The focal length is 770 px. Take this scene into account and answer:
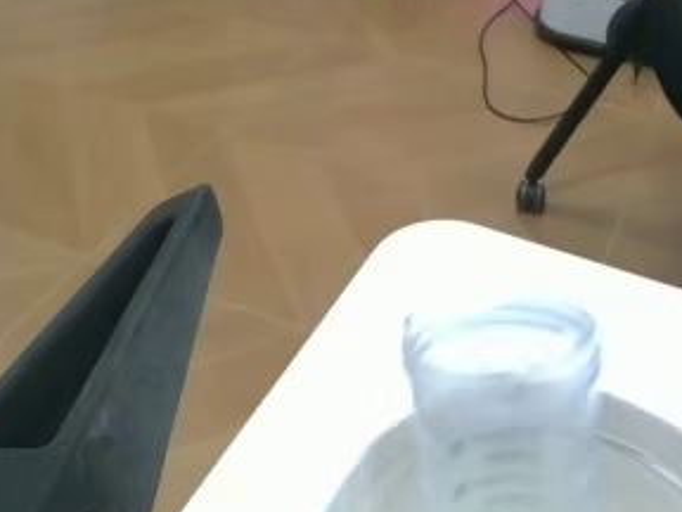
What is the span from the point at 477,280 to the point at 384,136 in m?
1.29

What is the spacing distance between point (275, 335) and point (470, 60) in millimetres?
871

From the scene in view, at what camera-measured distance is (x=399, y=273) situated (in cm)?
27.2

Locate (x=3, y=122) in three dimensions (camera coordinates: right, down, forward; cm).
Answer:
(-66.0, -26.7, 163.4)

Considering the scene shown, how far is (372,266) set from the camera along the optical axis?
27.5 centimetres

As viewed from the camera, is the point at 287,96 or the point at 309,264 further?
the point at 287,96

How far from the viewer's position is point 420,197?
139.5 cm

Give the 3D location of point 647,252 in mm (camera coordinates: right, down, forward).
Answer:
(528, -6, 1257)

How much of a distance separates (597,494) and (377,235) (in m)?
1.22

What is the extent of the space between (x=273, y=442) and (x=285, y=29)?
1.74m

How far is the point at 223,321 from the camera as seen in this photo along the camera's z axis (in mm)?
1219

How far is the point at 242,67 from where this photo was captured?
1.74m

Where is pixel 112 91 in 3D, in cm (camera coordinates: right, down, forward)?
(-47.3, -34.8, 170.1)

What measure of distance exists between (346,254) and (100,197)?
469mm

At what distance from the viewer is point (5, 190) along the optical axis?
1.48 meters

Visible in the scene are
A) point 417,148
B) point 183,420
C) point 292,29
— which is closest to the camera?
point 183,420

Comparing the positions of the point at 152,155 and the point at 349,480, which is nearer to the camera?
the point at 349,480

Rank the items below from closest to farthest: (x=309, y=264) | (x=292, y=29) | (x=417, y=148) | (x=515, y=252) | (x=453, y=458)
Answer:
1. (x=453, y=458)
2. (x=515, y=252)
3. (x=309, y=264)
4. (x=417, y=148)
5. (x=292, y=29)

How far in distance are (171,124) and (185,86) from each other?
134 millimetres

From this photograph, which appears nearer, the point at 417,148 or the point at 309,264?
the point at 309,264

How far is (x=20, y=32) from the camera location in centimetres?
188.9

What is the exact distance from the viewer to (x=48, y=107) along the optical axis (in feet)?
5.46

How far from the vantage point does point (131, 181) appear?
147.7 cm
